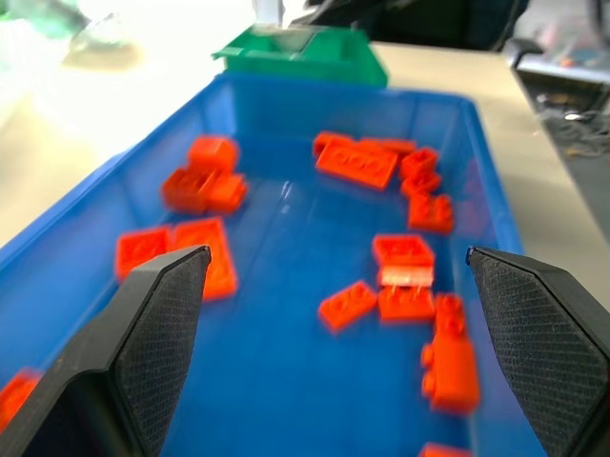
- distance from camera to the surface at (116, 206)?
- I'd say 22.3 cm.
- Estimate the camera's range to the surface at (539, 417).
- The depth is 7.0 cm.
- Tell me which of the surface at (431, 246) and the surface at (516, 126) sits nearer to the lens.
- That would be the surface at (431, 246).
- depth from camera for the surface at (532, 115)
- About 46.4 cm from the camera.
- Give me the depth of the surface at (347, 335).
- Close to 20.4 cm.
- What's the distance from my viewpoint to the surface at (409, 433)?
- 16.7 cm, roughly.
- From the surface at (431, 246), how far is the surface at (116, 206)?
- Around 20.3 cm, point to point.
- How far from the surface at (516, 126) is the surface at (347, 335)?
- Somewhere around 36.7 cm.
